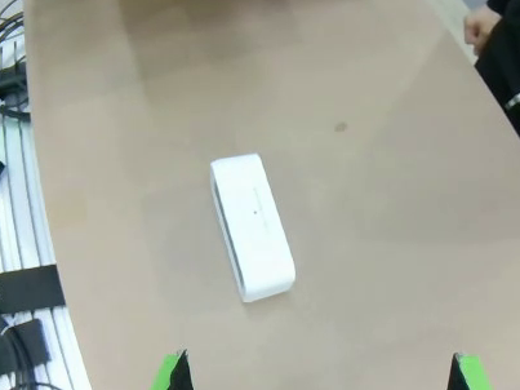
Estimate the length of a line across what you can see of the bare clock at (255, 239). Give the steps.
Physical size ≈ 13.7 cm
Endpoints: (233, 156), (271, 295)
Apparent size = √((271 − 233)² + (295 − 156)²) = 144 px
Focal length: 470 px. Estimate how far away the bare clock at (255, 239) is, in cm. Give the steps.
Depth = focal length × physical size / apparent size = 470 × 13.7 / 144 = 44.7 cm
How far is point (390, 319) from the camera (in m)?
0.477
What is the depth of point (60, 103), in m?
0.522
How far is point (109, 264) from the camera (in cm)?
46.2
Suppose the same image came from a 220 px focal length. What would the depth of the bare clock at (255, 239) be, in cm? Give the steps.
Depth = focal length × physical size / apparent size = 220 × 13.7 / 144 = 20.9 cm
